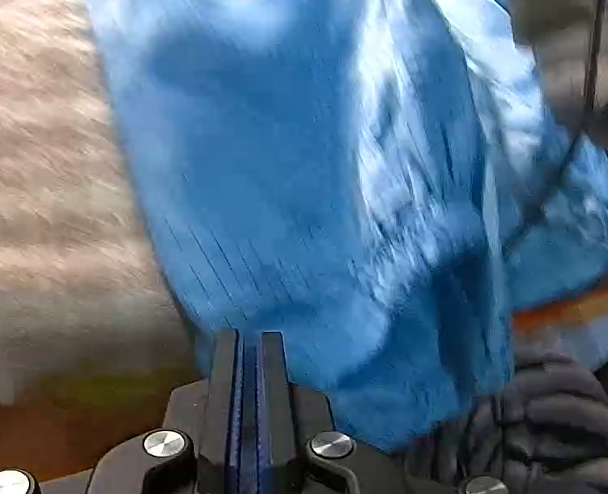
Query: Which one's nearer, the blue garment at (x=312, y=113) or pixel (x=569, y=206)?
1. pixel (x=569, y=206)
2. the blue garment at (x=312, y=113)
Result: 2
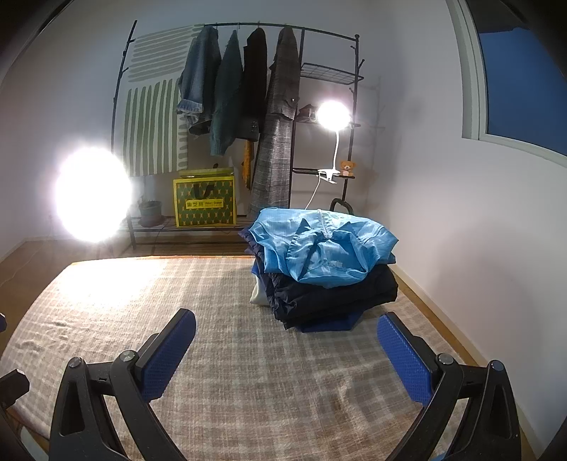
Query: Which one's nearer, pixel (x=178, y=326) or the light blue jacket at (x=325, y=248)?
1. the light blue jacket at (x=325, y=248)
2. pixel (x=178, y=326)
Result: 2
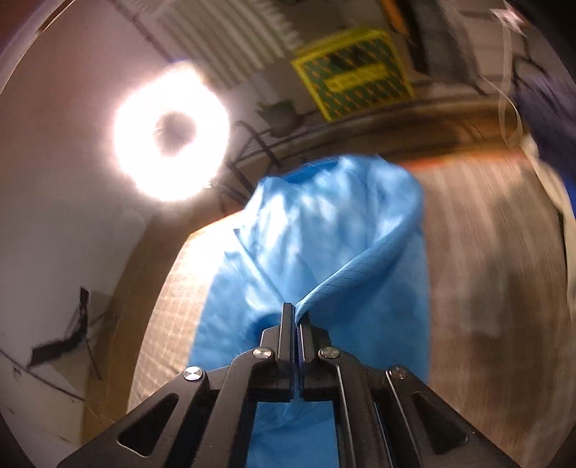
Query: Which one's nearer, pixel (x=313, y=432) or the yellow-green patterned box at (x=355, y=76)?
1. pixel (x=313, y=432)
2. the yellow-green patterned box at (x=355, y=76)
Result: 1
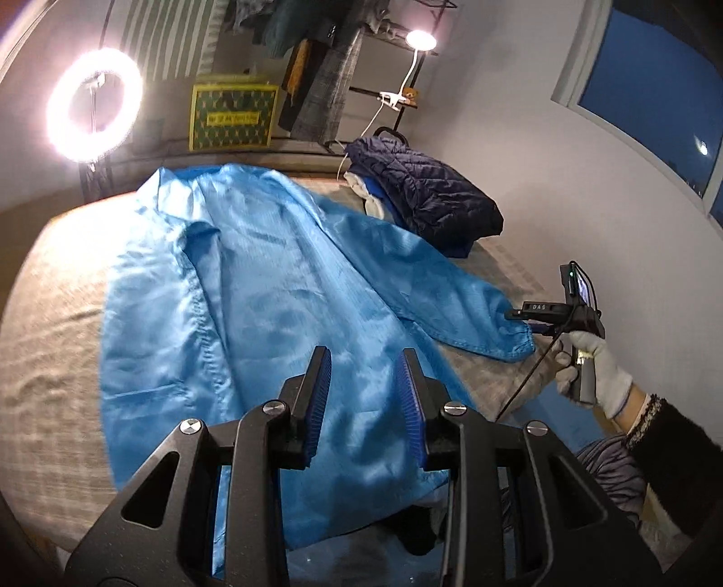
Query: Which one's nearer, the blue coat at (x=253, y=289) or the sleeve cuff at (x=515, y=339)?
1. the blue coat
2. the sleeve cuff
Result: 1
